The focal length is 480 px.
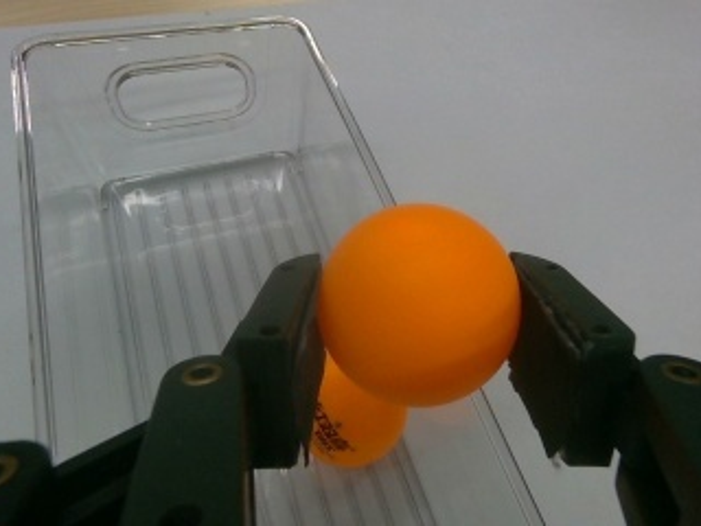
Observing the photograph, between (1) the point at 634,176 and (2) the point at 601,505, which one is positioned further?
(1) the point at 634,176

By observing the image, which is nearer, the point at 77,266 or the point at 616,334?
the point at 616,334

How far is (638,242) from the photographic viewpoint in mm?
246

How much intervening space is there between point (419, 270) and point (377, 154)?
7.58 inches

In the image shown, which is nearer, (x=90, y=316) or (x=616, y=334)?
(x=616, y=334)

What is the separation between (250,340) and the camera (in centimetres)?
7.2

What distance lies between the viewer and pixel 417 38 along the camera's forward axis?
0.983 feet

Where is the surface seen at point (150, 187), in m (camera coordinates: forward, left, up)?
(0.223, 0.092, 0.035)

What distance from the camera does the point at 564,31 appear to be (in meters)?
0.325

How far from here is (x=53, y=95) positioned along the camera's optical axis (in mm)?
175

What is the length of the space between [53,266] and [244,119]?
101 millimetres

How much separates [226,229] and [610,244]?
19.3 centimetres

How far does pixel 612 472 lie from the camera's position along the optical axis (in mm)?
187

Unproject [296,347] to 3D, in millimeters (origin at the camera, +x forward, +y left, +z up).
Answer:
(75, 8, -13)

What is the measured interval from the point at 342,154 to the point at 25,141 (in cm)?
14.0

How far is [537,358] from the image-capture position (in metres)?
0.080

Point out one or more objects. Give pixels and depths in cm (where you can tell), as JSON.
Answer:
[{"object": "clear bin", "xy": [69, 220]}, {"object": "orange ball", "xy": [419, 303], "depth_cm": 6.9}]

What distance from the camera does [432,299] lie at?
0.068 meters
